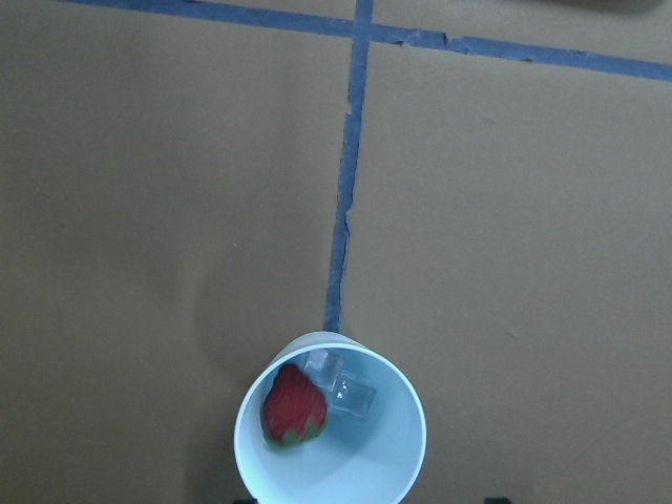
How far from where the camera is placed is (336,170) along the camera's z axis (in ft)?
0.903

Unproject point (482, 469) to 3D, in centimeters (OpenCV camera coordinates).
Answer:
(8.6, 12.7, 28.7)

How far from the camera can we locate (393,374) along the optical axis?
0.701 feet

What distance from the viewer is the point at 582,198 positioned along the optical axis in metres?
0.287

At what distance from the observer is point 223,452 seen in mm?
274

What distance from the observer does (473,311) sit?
0.932 feet

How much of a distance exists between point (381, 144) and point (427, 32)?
0.226ft

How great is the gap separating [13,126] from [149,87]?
0.075 metres

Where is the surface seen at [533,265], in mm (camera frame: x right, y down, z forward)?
(116, 6, 286)

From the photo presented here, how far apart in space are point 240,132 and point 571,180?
0.193 metres

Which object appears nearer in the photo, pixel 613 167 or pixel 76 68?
pixel 76 68

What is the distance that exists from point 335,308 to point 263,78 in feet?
0.441

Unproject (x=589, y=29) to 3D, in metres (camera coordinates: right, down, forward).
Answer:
(0.148, -0.131, 0.284)

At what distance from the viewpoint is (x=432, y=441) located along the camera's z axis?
0.932ft

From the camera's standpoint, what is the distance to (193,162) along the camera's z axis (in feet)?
0.882

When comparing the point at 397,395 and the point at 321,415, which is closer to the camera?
the point at 397,395

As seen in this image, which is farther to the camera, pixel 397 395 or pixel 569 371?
pixel 569 371

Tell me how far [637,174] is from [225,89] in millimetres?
245

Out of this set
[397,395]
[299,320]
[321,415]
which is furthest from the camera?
[299,320]

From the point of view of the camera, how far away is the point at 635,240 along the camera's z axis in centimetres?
29.1

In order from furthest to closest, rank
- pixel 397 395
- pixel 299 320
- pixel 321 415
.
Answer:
pixel 299 320, pixel 321 415, pixel 397 395

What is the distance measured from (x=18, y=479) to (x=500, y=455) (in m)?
0.272

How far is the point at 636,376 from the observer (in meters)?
0.293
